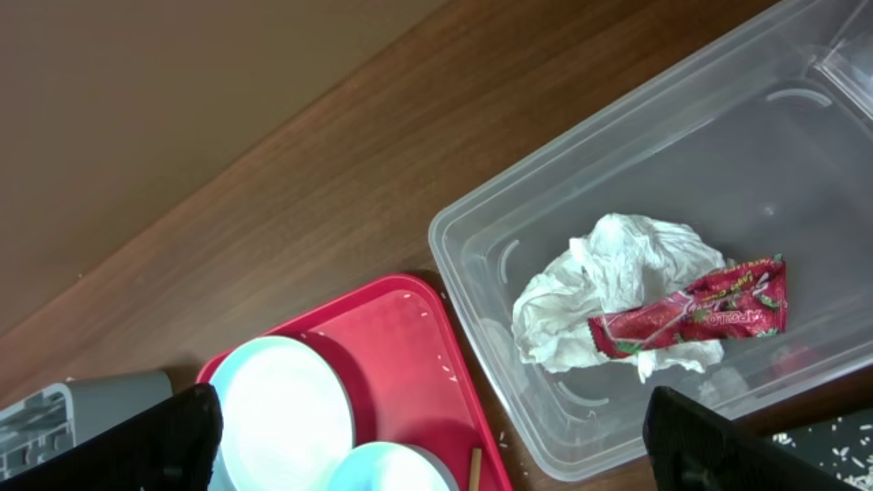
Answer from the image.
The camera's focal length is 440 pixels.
fingertip distance (the red wrapper at (731,306)): 11 in
the white tissue at (641,257) left-right offset: 6 in to the right
range to the red tray at (379,334): 16 in
